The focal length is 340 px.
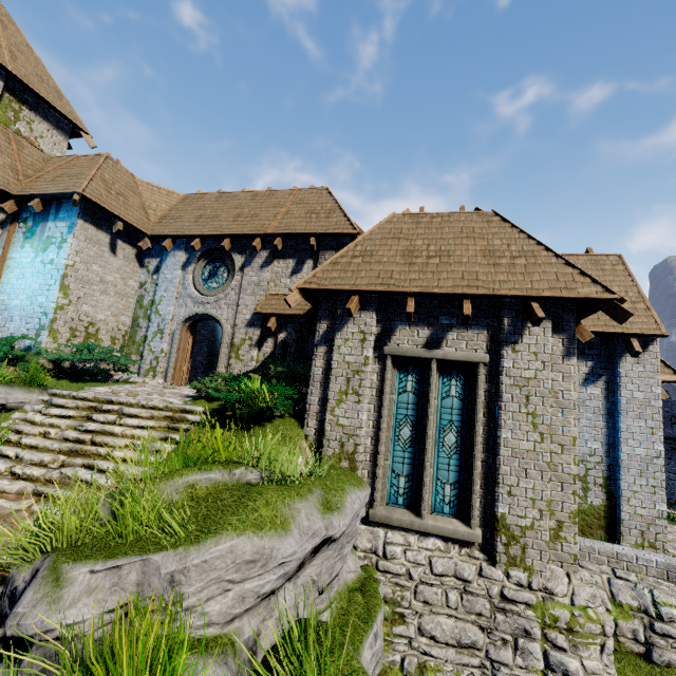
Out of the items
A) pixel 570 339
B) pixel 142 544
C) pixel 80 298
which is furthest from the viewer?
pixel 80 298

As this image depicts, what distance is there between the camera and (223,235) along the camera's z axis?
13.0 m

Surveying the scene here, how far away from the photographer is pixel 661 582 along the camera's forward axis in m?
7.16

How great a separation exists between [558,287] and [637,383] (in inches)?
181

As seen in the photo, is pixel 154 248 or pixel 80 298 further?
pixel 154 248

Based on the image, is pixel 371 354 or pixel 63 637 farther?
pixel 371 354

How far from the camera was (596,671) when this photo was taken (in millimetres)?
5930

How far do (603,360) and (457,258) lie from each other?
549cm

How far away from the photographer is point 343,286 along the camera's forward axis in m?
8.28

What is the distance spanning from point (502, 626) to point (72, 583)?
715 cm

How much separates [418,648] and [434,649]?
11.8 inches

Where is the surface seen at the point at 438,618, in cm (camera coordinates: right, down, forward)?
(196, 546, 658)

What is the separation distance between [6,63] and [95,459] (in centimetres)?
1764

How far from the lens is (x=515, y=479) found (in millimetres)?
6941

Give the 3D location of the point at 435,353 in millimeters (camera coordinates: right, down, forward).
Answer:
(2264, 355, 7832)

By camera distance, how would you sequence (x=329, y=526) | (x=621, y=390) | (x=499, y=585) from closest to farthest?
(x=329, y=526) < (x=499, y=585) < (x=621, y=390)

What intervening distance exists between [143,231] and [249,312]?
572cm

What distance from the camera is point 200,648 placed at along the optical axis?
3.09 metres

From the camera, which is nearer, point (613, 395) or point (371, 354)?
point (371, 354)

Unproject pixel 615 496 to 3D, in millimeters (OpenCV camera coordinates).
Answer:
(7466, 4281, 9102)

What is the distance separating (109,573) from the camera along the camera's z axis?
10.9ft

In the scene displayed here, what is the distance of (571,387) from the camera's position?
23.6 feet

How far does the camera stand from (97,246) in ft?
40.5
